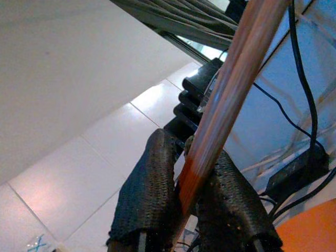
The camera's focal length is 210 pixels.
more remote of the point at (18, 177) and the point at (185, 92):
the point at (18, 177)
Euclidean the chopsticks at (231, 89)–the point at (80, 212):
80 cm
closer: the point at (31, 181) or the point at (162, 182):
the point at (162, 182)
